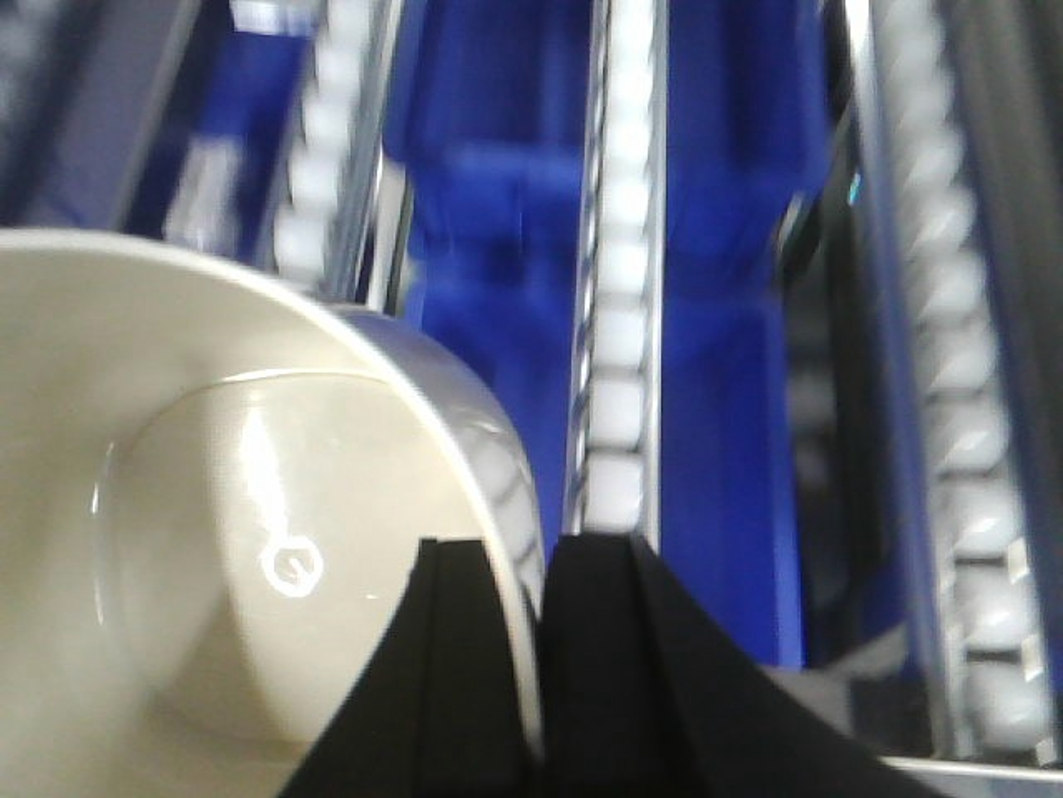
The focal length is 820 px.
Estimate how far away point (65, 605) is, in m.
0.166
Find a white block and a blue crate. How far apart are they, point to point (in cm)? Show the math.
White block: pixel (615, 474), depth ≈ 33.6 cm
Blue crate: pixel (489, 83), depth ≈ 88.1 cm
Gap in the image plane ≈ 35.7 cm
Depth gap = 88.1 − 33.6 = 54.5 cm
Total distance = √(gap in the image plane² + depth gap²) = √(35.7² + 54.5²) = 65.2 cm
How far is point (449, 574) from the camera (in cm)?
10.1
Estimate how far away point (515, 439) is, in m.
0.137
